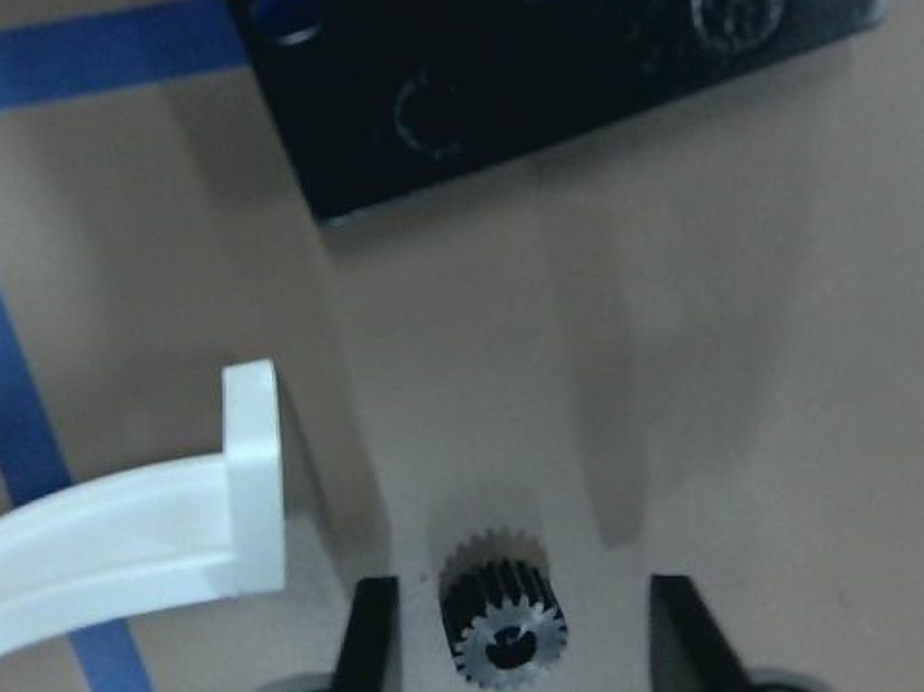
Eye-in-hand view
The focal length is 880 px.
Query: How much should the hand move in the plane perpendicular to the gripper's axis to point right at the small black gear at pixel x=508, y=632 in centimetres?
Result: Left by 0.3 cm; down by 0.2 cm
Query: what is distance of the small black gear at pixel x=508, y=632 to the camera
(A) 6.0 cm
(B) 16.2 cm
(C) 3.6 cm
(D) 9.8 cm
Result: B
